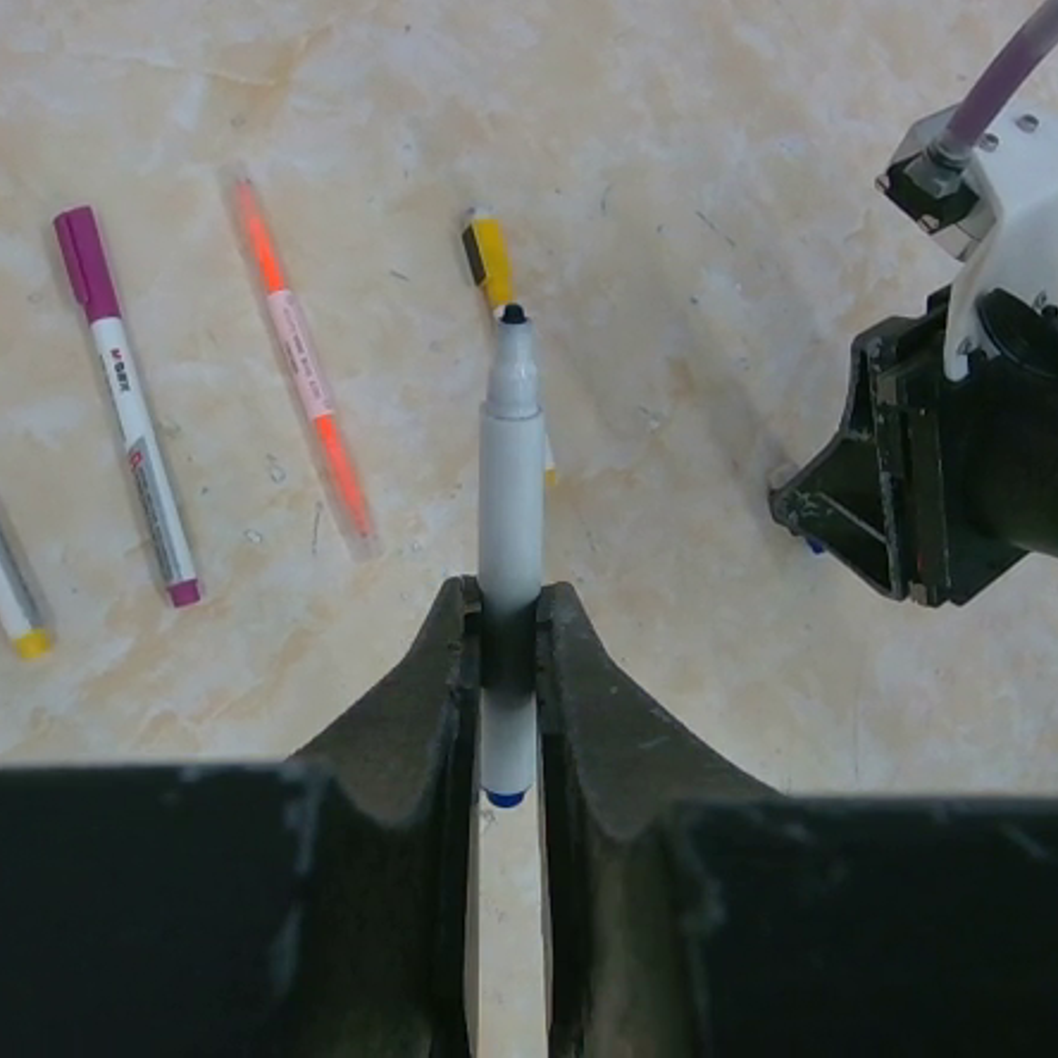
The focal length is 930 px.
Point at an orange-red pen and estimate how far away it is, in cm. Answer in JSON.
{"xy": [289, 320], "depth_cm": 33.3}
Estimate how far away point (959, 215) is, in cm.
27.0
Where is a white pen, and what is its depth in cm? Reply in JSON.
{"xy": [511, 461], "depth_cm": 12.4}
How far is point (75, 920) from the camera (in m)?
0.032
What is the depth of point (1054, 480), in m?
0.268
